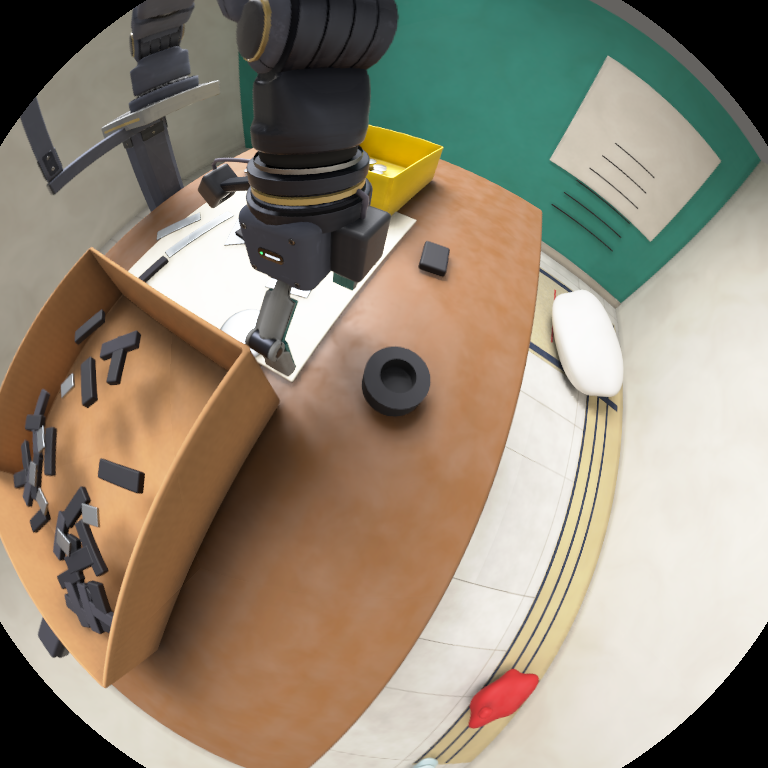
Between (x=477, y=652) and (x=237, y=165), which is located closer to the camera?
(x=237, y=165)

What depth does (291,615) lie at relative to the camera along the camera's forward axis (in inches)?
7.20

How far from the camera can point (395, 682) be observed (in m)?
0.628

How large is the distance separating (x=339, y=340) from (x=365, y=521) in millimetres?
191

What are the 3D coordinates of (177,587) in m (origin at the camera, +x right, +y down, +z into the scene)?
(-0.202, 0.199, 0.157)

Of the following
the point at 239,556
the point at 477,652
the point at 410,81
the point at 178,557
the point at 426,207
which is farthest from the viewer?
the point at 410,81

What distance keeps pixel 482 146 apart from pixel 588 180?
2.500 feet

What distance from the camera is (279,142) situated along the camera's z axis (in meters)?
0.073

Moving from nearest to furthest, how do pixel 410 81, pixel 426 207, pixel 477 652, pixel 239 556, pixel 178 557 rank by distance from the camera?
pixel 178 557 < pixel 239 556 < pixel 426 207 < pixel 477 652 < pixel 410 81

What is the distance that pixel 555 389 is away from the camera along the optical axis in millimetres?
1253

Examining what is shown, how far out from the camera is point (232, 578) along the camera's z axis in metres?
0.186

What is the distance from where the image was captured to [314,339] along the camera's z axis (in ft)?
0.937

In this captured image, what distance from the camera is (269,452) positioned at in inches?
9.47

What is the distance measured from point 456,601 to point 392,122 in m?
2.849

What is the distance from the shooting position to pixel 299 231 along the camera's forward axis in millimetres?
108

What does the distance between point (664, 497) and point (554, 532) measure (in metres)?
0.629

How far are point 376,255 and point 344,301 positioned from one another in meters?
0.168

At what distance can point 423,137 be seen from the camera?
4.546ft

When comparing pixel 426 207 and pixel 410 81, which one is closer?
pixel 426 207

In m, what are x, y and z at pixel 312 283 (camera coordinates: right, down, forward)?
(-0.040, -0.056, 0.142)

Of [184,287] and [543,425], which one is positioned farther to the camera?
[543,425]

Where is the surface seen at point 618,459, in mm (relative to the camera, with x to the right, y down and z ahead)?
(1415, 456, 1168)

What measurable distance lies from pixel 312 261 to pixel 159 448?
25.2cm
